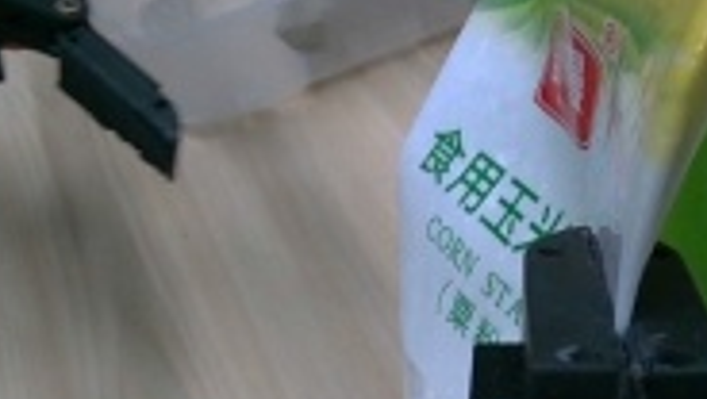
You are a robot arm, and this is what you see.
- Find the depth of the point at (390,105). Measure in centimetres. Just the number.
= 35.0
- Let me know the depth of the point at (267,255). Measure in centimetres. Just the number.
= 30.6
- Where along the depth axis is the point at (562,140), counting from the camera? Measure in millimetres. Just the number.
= 130
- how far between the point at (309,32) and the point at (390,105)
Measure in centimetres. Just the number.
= 4.3
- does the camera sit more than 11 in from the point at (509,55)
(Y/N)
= N
